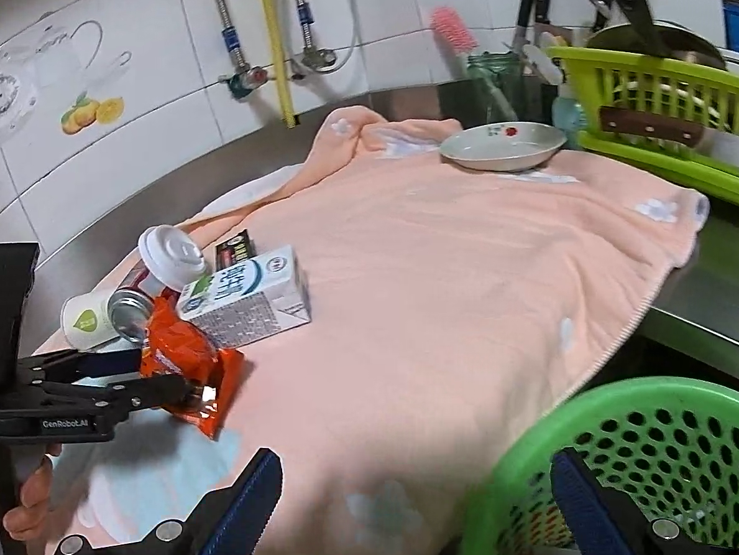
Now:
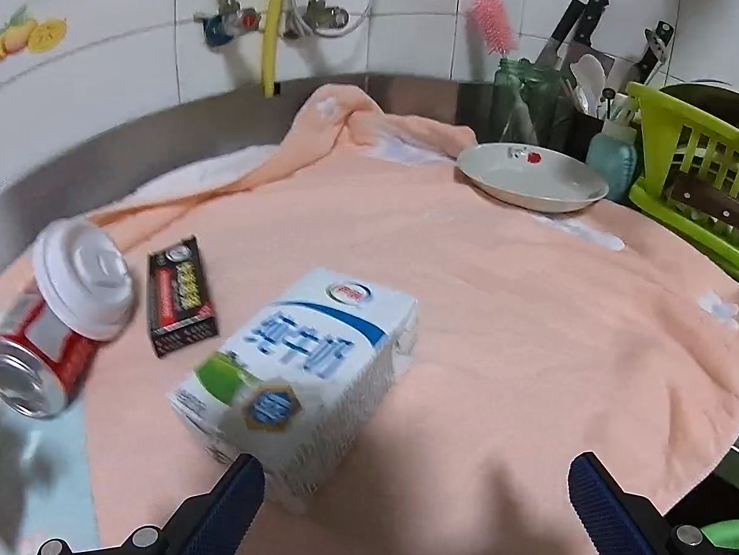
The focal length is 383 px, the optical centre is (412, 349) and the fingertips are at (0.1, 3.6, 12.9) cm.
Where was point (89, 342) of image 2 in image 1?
[176, 294]
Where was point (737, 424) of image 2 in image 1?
[650, 285]
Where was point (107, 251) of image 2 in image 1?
[187, 243]
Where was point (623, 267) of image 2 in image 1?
[559, 193]
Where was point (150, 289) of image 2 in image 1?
[217, 262]
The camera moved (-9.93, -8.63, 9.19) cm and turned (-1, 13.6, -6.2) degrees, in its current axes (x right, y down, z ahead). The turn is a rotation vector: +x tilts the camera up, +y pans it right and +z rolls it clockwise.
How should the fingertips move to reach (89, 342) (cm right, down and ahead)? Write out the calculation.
Same point in image 1: (176, 294)
Lens distortion: too large to triangulate
Depth ~ 18.1 cm
Right of the camera ~ -20.8 cm
Down from the camera ~ -0.5 cm
From the fingertips = (right, down, depth) - fingertips = (-20.8, -0.5, 18.1) - (0.1, 3.6, 12.9) = (-20.9, -4.1, 5.2) cm
Would the fingertips close on that exact spot? no
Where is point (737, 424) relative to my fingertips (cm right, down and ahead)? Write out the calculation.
Same point in image 1: (650, 285)
Lens distortion: too large to triangulate
Depth ~ 18.4 cm
Right of the camera ~ 21.8 cm
Down from the camera ~ 5.0 cm
From the fingertips = (right, down, depth) - fingertips = (21.8, 5.0, 18.4) - (0.1, 3.6, 12.9) = (21.7, 1.4, 5.5) cm
Would the fingertips close on that exact spot? no
